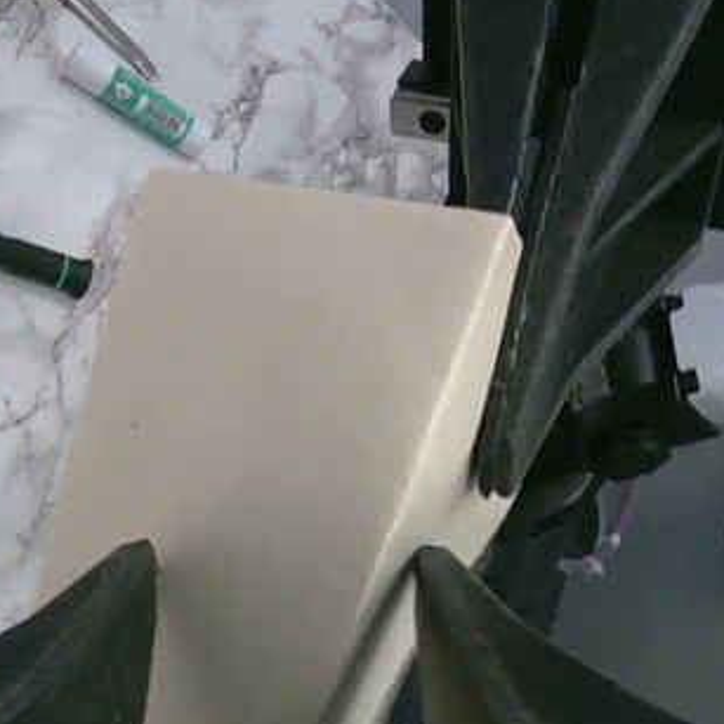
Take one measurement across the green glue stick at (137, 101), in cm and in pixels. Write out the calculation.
Actual size ≈ 8.7 cm
Edges: (71, 55), (204, 148)
Size in pixels = √((204 - 71)² + (148 - 55)²) = 162 px
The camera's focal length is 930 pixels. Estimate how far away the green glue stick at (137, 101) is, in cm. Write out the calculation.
Depth = focal length · actual size / size in pixels = 930 · 8.7 / 162 = 49.9 cm
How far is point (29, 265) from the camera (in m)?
0.41
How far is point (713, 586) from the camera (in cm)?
72.7
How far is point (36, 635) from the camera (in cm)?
10.3
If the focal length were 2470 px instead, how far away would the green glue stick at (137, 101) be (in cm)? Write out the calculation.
Depth = focal length · actual size / size in pixels = 2470 · 8.7 / 162 = 132.6 cm
